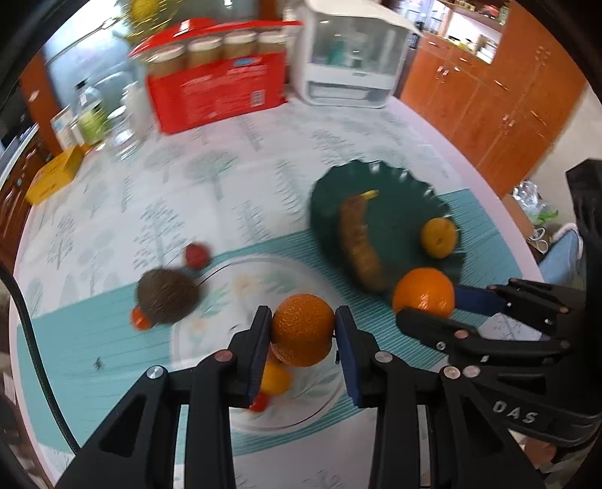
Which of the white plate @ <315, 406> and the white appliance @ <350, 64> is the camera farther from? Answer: the white appliance
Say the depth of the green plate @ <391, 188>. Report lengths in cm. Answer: about 34.2 centimetres
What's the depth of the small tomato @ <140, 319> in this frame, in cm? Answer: about 20.2 centimetres
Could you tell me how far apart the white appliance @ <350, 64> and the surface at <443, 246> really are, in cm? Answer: about 43.9 centimetres
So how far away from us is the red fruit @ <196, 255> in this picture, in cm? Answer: about 24.4 centimetres
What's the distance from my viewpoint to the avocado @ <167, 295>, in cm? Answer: about 19.0 centimetres
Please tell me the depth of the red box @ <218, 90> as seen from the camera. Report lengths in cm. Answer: about 34.3 centimetres
